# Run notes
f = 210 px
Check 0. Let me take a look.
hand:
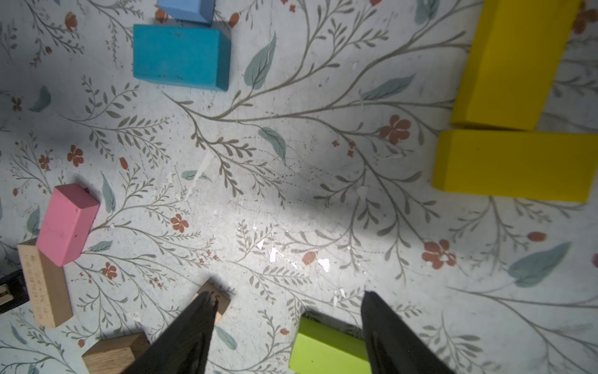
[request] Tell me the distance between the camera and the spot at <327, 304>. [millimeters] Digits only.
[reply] 149
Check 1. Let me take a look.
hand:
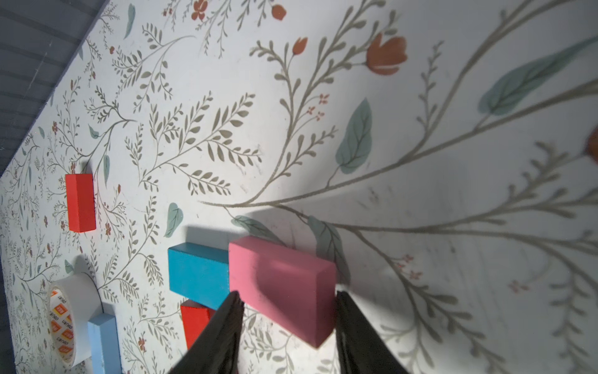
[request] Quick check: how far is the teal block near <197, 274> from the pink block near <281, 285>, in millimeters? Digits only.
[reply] 70
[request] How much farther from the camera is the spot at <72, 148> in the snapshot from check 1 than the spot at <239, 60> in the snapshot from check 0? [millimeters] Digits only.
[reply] 125
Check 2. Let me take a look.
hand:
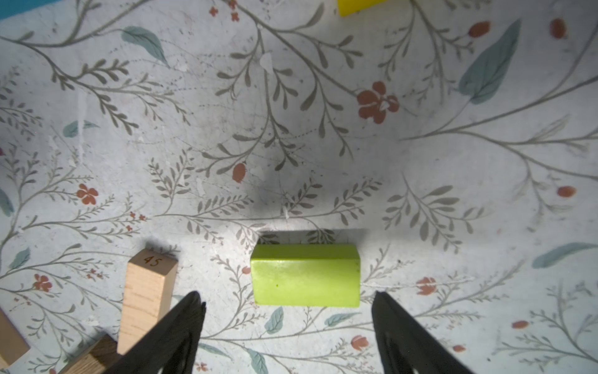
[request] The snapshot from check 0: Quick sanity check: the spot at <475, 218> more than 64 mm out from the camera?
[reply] yes
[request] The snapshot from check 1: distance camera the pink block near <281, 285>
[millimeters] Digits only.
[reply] 92
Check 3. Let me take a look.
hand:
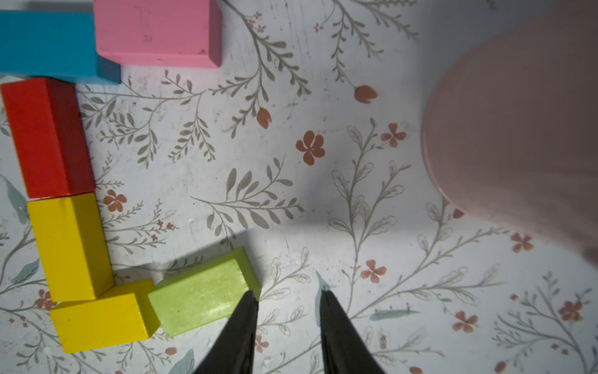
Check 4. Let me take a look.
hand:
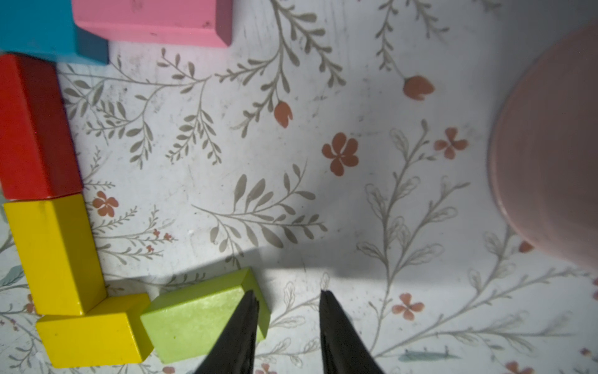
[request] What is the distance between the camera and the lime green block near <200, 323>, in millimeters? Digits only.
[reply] 105
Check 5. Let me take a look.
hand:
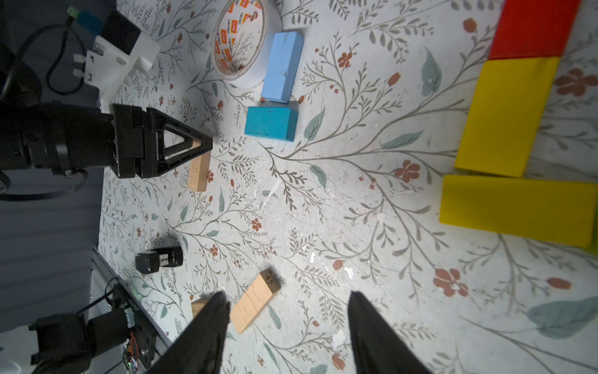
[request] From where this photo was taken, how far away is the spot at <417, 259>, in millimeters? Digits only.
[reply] 157
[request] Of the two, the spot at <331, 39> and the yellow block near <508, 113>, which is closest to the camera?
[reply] yellow block near <508, 113>
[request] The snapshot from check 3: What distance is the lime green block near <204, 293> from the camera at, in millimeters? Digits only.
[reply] 122
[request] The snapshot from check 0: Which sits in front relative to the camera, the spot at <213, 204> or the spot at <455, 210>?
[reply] spot at <455, 210>
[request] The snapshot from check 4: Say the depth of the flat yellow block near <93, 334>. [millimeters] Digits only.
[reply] 115
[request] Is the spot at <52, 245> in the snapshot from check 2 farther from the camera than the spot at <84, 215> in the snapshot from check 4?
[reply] yes
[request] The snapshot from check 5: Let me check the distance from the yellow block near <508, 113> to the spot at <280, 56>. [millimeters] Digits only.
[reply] 182
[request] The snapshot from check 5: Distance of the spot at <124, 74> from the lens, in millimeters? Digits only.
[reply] 231
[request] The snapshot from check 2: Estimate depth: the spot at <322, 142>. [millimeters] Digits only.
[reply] 112
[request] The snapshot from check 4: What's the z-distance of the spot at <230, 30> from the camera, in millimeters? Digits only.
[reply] 91
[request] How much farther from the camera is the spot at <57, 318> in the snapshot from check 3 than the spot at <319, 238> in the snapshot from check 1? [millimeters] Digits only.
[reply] 25
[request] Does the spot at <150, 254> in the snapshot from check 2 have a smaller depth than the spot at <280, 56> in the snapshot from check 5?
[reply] yes
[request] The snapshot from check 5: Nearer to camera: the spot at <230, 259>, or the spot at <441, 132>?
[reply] spot at <441, 132>
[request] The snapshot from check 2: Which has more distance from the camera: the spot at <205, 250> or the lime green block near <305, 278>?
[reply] spot at <205, 250>
